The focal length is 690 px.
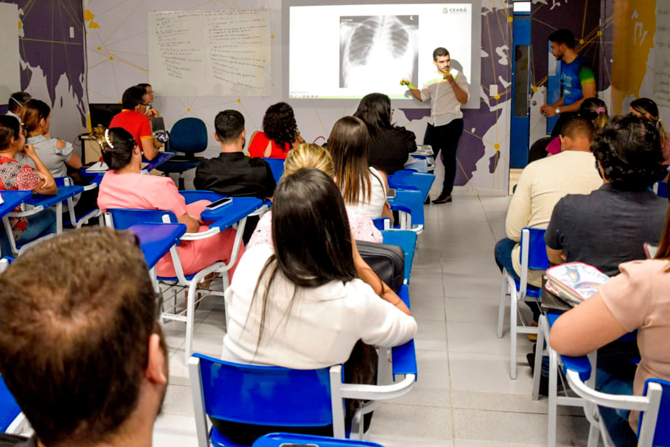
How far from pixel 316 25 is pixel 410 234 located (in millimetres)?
5561

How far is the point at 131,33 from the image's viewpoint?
8.20 metres

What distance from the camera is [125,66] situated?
8281 millimetres

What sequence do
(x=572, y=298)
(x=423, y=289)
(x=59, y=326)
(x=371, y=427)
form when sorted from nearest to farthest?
1. (x=59, y=326)
2. (x=572, y=298)
3. (x=371, y=427)
4. (x=423, y=289)

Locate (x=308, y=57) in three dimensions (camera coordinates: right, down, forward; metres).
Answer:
(-0.30, -1.91, 7.89)

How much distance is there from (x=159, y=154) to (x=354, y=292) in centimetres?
472

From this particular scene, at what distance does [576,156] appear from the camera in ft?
10.5

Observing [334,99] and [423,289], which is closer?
[423,289]

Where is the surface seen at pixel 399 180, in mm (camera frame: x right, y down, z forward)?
(408, -269, 4348)

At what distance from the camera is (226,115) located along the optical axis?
4.03m

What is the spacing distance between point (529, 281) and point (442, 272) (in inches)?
70.0

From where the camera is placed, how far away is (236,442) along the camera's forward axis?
185 centimetres

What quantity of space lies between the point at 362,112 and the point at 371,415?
2.80 m

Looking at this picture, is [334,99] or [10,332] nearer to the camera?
[10,332]

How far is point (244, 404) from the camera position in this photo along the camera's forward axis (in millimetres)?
1695

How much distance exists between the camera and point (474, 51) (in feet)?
24.8

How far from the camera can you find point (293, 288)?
5.71 ft

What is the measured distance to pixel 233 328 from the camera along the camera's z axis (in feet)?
6.07

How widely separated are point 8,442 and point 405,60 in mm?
7188

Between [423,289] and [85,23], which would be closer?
[423,289]

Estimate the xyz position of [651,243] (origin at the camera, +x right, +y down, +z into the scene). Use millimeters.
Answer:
(1096, 70, 2381)

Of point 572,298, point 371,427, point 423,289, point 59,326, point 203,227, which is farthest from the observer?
point 423,289

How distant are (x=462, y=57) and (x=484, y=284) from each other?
368 centimetres
